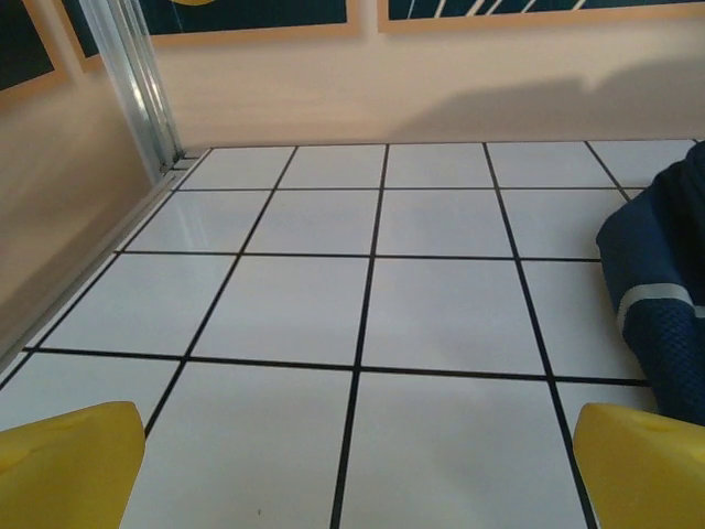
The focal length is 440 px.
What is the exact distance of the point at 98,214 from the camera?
0.437m

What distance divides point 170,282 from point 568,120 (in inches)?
16.77

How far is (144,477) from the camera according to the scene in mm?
196

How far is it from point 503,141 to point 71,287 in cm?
43.7

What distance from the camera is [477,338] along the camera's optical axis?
0.246 metres

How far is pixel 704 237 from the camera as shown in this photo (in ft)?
0.757

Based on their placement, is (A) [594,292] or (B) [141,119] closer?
(A) [594,292]

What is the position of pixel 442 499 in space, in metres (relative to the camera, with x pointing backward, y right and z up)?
(-0.179, 0.038, -0.096)

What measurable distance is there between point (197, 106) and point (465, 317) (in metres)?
0.407

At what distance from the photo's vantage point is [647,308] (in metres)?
0.201

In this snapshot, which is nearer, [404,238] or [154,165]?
[404,238]

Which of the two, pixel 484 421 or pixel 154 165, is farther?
pixel 154 165

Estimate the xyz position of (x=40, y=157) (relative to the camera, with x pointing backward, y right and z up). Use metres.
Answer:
(-0.374, -0.269, 0.095)

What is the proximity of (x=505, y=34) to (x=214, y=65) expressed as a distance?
12.03 inches

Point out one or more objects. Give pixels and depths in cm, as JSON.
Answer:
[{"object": "navy fabric", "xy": [661, 304], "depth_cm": 19.8}, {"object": "metal post", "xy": [139, 87], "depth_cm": 47.4}, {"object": "peach walls", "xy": [441, 87], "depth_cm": 45.9}]

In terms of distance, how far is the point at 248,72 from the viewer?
0.474 metres

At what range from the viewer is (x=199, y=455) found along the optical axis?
20.3 cm

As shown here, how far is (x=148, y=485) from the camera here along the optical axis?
0.193 meters
